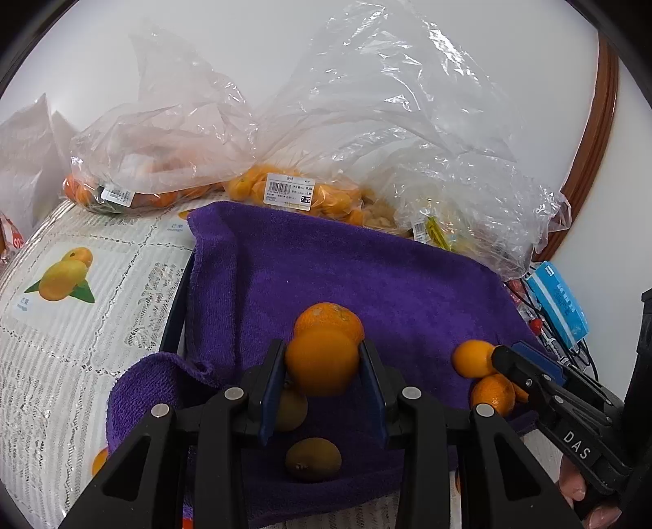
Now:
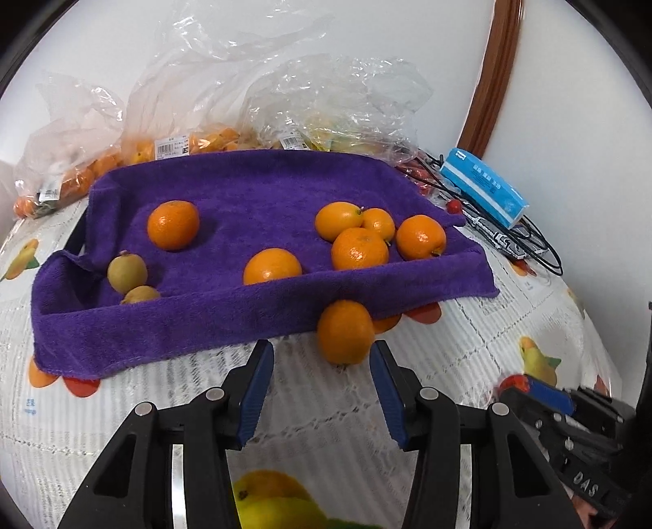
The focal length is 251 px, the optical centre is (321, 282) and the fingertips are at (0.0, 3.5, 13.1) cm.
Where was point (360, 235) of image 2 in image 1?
[505, 387]
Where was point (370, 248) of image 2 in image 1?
[506, 402]
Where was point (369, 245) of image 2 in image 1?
[509, 397]
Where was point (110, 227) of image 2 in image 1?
[225, 302]
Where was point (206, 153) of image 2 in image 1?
[340, 221]
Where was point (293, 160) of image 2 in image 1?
[425, 257]
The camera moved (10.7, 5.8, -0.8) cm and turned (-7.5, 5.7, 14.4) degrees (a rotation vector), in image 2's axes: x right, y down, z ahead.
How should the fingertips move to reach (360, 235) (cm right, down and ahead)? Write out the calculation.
Match in image 1: (505, 387)
Lens distortion: too large to triangulate
Estimated depth ≈ 16.7 cm
Right of the camera = (x - centre x) · depth / focal length = (360 - 321) · 16.7 / 251 = 2.6 cm
Down from the camera = (y - centre y) · depth / focal length = (235 - 282) · 16.7 / 251 = -3.1 cm
From the fingertips = (right, down, depth) - fingertips = (2.6, -3.1, 16.7) - (0.0, 3.5, 13.1) = (2.6, -6.6, 3.6) cm
Between the fingers? no
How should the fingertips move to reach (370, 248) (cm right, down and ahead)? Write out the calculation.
Match in image 1: (506, 402)
Lens distortion: too large to triangulate
Estimated depth ≈ 16.3 cm
Right of the camera = (x - centre x) · depth / focal length = (370 - 321) · 16.3 / 251 = 3.2 cm
Down from the camera = (y - centre y) · depth / focal length = (248 - 282) · 16.3 / 251 = -2.2 cm
From the fingertips = (right, down, depth) - fingertips = (3.2, -2.2, 16.3) - (0.0, 3.5, 13.1) = (3.2, -5.7, 3.2) cm
Between the fingers? no
